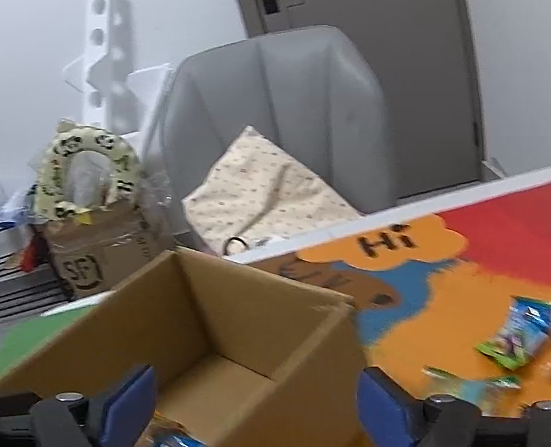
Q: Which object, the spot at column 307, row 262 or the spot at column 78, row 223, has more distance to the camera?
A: The spot at column 78, row 223 is more distant.
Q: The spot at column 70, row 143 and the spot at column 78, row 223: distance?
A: It's about 304 millimetres.
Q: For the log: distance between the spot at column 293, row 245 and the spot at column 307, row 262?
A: I get 45 millimetres.
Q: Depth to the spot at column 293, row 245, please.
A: Its depth is about 529 millimetres.
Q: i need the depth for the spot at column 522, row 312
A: I'd say 309 millimetres.
